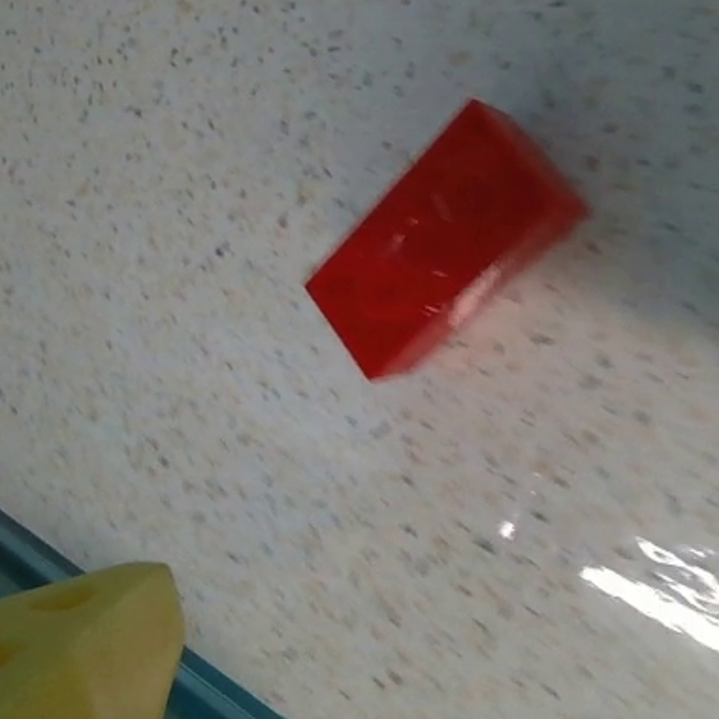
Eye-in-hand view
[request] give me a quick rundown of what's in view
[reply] A glossy red rectangular block sits on a pale speckled surface. In the bottom-left corner there's a yellow, cheese-like wedge with hollows, next to a teal edge. Bright light reflections show on the surface at the lower right.
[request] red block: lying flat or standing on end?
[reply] lying flat
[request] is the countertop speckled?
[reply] Yes, it has small specks all over it.
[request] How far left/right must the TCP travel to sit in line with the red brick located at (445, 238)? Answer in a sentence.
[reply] It comes to 6 millimeters to the left.
